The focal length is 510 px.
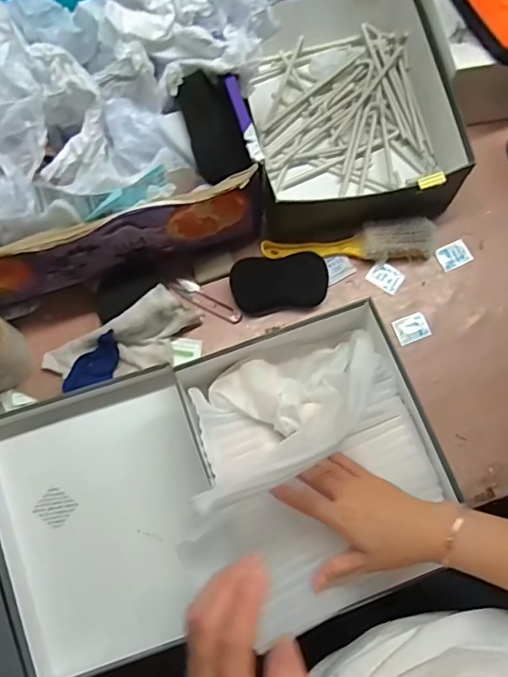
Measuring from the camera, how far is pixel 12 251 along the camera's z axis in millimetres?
561

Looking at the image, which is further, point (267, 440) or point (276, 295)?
point (276, 295)

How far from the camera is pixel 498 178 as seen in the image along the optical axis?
719 mm

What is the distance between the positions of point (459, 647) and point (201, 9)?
2.236 feet

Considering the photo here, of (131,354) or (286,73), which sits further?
(286,73)

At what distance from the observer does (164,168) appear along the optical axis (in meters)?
0.585

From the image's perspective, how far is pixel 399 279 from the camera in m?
0.696

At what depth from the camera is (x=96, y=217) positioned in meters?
0.576

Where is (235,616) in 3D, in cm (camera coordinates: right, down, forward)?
(-1.0, 15.2, 26.2)

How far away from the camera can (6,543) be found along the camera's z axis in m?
0.565

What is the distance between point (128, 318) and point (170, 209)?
5.61 inches

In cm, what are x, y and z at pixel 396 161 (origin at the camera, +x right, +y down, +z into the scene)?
(20.2, -24.4, 74.4)

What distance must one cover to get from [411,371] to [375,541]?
290mm

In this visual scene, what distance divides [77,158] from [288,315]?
306 millimetres

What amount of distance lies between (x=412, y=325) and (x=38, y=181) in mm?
479

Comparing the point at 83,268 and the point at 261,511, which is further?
the point at 83,268

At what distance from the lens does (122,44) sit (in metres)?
0.566

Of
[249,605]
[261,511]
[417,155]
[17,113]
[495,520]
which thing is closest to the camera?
[249,605]

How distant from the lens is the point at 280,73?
794 mm

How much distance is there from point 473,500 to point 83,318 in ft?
1.855

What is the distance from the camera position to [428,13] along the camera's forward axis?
2.272 ft

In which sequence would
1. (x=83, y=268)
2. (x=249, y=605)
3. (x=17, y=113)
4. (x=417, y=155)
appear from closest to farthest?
(x=249, y=605) → (x=17, y=113) → (x=83, y=268) → (x=417, y=155)

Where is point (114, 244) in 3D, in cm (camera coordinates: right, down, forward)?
(-16.3, -10.6, 62.2)
